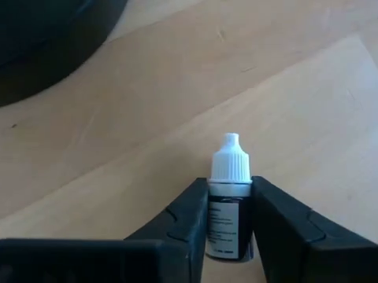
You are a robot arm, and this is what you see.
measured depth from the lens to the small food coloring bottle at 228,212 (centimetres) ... 9.0
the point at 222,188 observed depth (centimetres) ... 9.3
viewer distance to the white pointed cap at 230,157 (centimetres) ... 9.7
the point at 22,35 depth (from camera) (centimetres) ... 8.3
